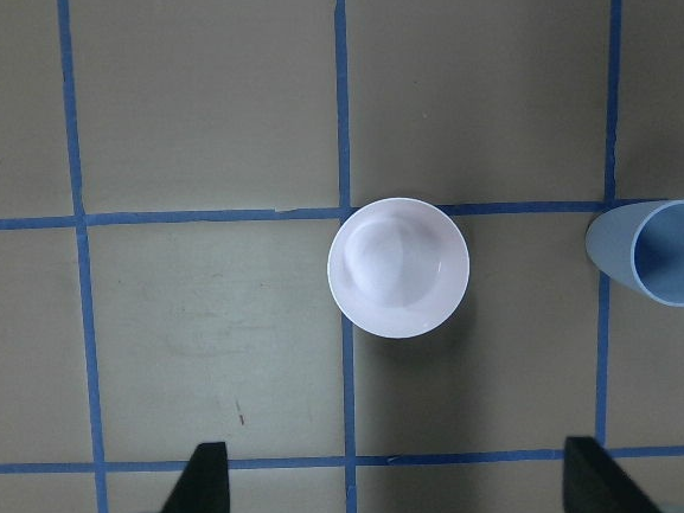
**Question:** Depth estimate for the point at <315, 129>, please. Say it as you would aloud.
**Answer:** Forty-nine centimetres.

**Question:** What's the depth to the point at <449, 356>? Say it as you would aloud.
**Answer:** Fifty-three centimetres.

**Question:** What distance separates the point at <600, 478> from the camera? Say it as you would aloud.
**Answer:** Twelve centimetres.

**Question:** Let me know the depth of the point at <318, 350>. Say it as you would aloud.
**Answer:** Fifty-three centimetres.

